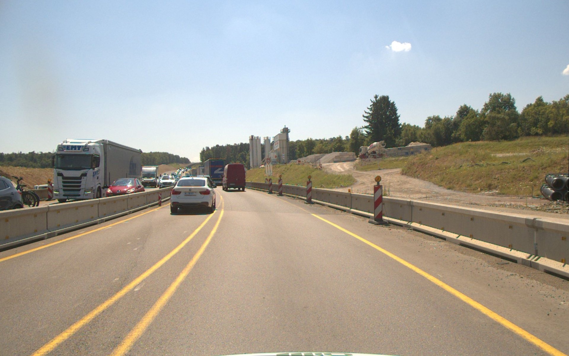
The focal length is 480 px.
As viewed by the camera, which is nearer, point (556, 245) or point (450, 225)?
point (556, 245)

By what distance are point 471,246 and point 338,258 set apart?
10.5 ft

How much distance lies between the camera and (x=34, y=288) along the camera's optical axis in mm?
6705

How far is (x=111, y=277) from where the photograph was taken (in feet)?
24.6

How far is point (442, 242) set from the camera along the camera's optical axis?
11.0m

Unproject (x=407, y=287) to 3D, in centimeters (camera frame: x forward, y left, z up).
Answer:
(663, -163, -148)

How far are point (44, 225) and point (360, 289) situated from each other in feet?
30.5

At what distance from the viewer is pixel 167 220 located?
17.3 m

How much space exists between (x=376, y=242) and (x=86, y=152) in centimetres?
2517

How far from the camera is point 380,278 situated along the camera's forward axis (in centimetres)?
726

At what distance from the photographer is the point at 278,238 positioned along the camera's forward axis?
12.0 metres

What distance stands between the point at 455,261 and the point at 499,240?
51.2 inches

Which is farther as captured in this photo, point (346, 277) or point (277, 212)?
point (277, 212)

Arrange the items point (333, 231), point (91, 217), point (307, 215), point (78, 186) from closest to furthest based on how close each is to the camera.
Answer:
point (333, 231), point (91, 217), point (307, 215), point (78, 186)

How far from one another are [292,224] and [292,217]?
8.59 feet

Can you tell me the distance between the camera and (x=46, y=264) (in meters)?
8.75

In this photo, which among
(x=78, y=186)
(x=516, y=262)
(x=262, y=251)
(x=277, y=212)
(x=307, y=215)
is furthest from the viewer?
(x=78, y=186)

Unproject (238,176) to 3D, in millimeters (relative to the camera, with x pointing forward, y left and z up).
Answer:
(47029, 4947, -160)

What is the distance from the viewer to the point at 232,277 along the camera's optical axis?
7.38m

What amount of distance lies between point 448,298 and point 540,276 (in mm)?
2106

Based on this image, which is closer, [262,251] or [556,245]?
[556,245]

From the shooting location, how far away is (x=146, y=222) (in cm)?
1677

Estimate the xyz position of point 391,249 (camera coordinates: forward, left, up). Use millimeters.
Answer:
(10016, -2138, -1473)
